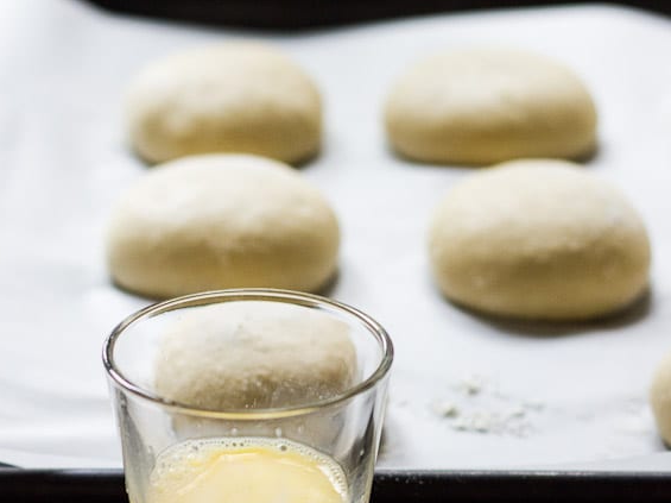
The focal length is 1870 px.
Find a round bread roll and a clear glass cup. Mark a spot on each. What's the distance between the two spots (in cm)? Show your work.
Round bread roll: at (221, 227), depth ≈ 71.5 cm
Clear glass cup: at (249, 469), depth ≈ 48.6 cm
Difference across the image ≈ 9.4 cm
Depth difference = 71.5 - 48.6 = 22.9 cm
Distance = √(difference across the image² + depth difference²) = √(9.4² + 22.9²) = 24.8 cm
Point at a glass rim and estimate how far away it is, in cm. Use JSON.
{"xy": [264, 296], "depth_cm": 50.7}
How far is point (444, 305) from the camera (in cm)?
72.1
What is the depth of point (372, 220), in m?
0.784
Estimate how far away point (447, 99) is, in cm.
83.3
